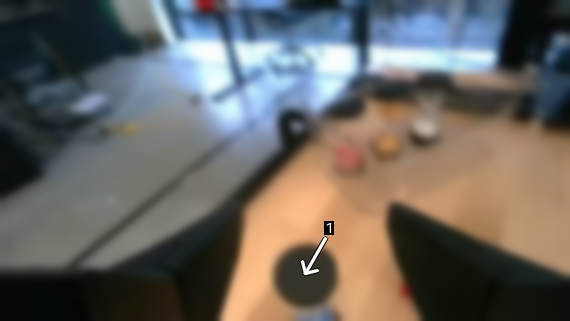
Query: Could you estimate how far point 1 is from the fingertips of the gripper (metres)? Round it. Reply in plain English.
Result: Estimated at 0.11 meters.
